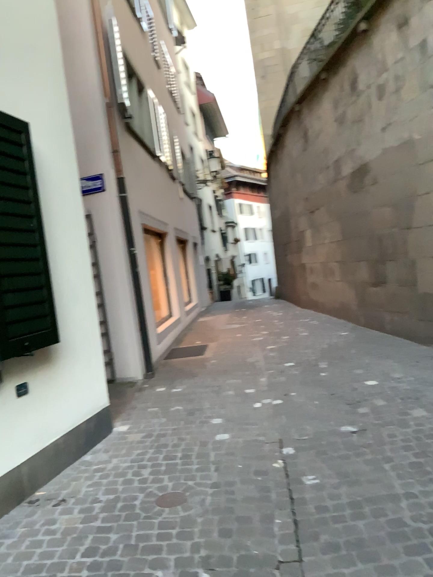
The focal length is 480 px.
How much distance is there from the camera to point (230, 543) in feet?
7.67

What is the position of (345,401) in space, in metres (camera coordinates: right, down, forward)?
(1.10, 1.01, 4.10)

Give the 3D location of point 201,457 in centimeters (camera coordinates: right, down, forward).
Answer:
(-10, 122, 336)

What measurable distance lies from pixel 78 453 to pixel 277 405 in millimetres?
1716

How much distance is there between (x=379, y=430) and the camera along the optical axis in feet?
11.2

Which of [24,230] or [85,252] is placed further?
[85,252]

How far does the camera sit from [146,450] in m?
3.56

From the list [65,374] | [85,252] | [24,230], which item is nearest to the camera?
[24,230]

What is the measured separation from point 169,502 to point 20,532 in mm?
797

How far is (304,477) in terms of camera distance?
291cm

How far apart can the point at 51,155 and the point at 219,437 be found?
2.51 meters

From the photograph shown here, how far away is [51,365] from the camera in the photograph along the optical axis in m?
3.39

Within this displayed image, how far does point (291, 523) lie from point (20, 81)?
331 centimetres

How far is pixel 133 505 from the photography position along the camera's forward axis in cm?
276

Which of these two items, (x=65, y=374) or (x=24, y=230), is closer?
(x=24, y=230)

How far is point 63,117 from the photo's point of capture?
12.8ft

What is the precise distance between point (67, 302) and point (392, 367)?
3.17m

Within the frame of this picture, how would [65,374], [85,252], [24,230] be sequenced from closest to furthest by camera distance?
[24,230] → [65,374] → [85,252]

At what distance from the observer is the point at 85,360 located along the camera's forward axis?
386 cm

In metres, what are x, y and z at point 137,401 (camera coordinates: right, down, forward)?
(-0.77, 1.18, 4.79)

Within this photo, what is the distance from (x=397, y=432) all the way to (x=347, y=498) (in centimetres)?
89

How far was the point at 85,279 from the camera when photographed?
13.2 ft
